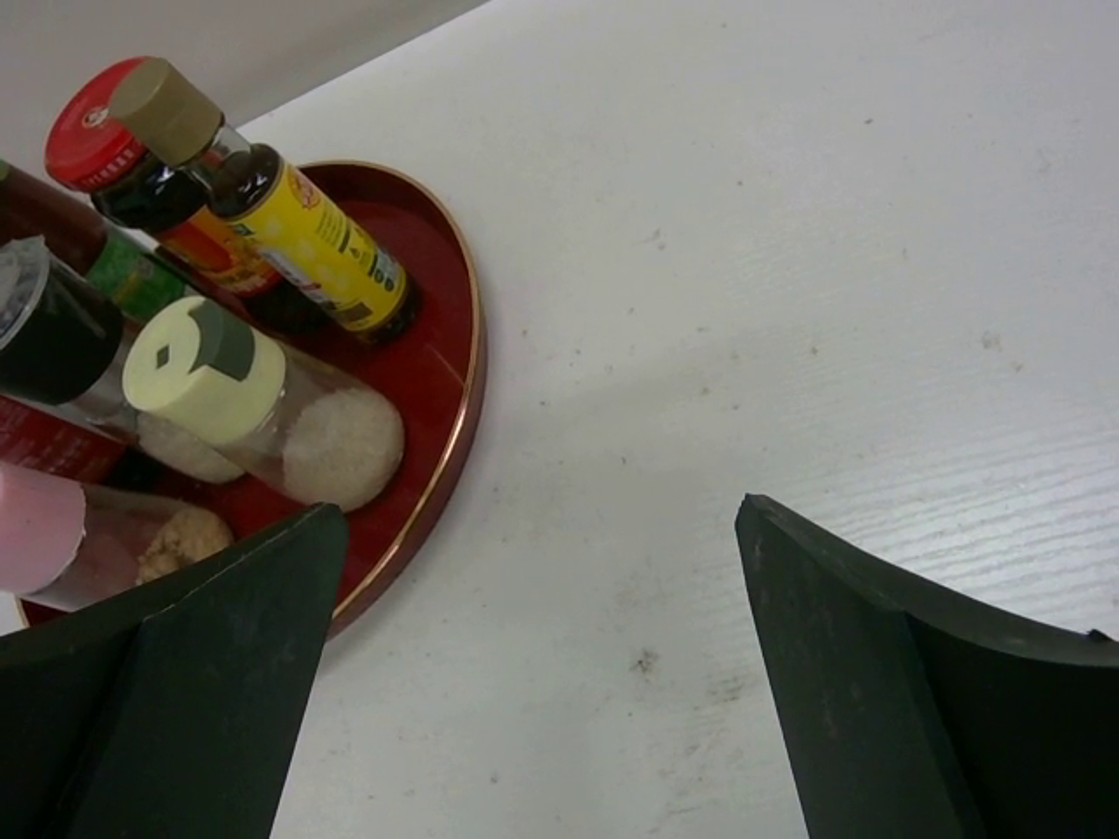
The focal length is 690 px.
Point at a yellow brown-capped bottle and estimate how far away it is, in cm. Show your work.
Pixel: (263, 196)
Edge pixels: (237, 232), (296, 167)
Size in the image = √((296 - 237)² + (232 - 167)²) = 88 px
Actual size ≈ 3.6 cm
Distance from the camera = focal length · actual size / size in the image = 690 · 3.6 / 88 = 28.2 cm
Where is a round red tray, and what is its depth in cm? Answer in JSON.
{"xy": [429, 371], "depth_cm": 33.5}
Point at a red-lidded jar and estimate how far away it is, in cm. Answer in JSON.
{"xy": [95, 158], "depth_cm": 26.9}
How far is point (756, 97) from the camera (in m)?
0.33
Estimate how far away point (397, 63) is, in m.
0.46
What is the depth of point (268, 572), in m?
0.11
